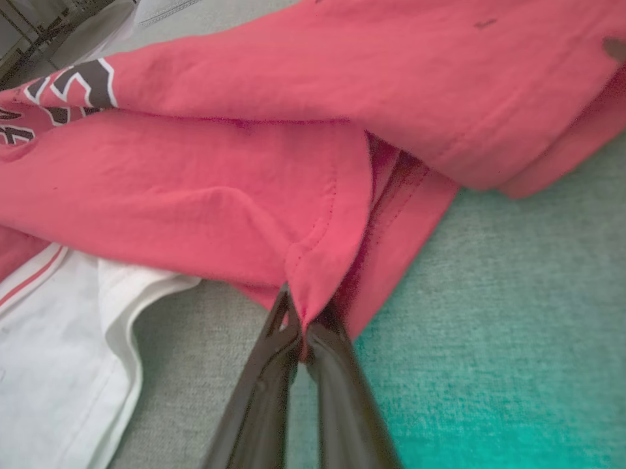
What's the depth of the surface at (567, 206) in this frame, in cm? Around 10.0 centimeters.
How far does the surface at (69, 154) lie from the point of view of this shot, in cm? Close to 15.3 centimeters.
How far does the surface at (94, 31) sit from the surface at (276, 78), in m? It comes to 2.632 meters.
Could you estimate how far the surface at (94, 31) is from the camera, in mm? The depth is 1954 millimeters.
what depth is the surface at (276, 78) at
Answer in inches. It's 4.3 inches away.
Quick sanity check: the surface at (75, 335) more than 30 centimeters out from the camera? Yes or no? no
